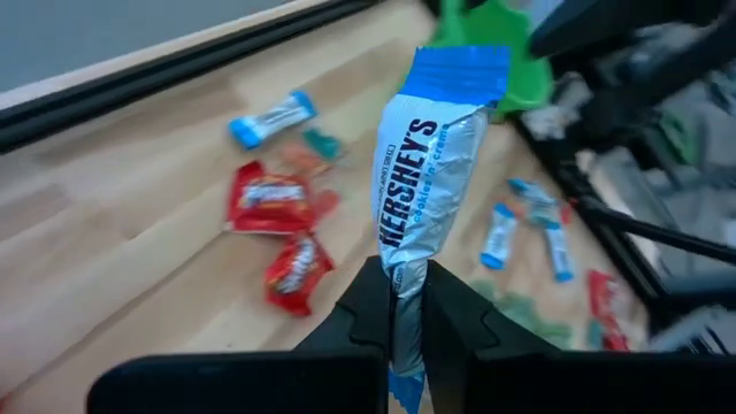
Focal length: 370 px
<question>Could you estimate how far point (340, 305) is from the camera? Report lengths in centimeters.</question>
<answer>7.6 cm from the camera.</answer>
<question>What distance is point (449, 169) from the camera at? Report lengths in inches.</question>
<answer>3.4 in or so.</answer>
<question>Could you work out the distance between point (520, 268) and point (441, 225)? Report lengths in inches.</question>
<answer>Around 19.1 in.</answer>
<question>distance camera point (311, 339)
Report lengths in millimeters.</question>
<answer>Roughly 62 mm from the viewpoint.</answer>
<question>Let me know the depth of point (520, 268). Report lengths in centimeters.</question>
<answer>About 52.6 cm.</answer>
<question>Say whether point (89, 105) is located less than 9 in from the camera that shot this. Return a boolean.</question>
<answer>False</answer>
